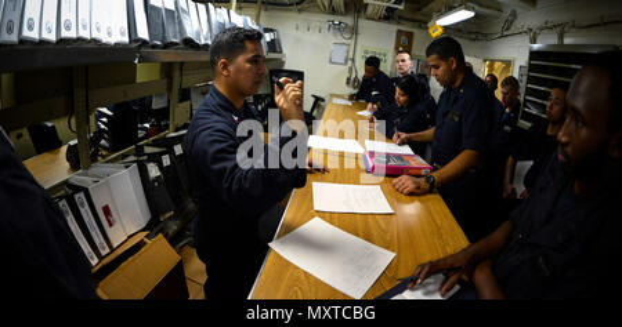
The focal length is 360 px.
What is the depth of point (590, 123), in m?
0.777
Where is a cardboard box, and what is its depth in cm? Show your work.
Position in the image: (143, 272)
Edges: (96, 275), (183, 269)
Apparent size = √((183 - 96)² + (275 - 269)²) = 87 px
Physical size ≈ 37.1 cm
Depth = focal length · physical size / apparent size = 360 · 37.1 / 87 = 153.5 cm
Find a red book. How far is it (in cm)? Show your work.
Position in the image: (396, 164)
Edges: (365, 160), (431, 167)
Apparent size = √((431 - 365)² + (167 - 160)²) = 66 px
Physical size ≈ 29.8 cm
Depth = focal length · physical size / apparent size = 360 · 29.8 / 66 = 162.5 cm
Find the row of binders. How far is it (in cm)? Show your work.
Position in the image: (125, 196)
Edges: (72, 231), (184, 156)
Apparent size = √((184 - 72)² + (231 - 156)²) = 135 px
Physical size ≈ 58.2 cm
Depth = focal length · physical size / apparent size = 360 · 58.2 / 135 = 155.2 cm
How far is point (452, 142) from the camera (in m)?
1.679
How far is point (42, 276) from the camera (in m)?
0.746
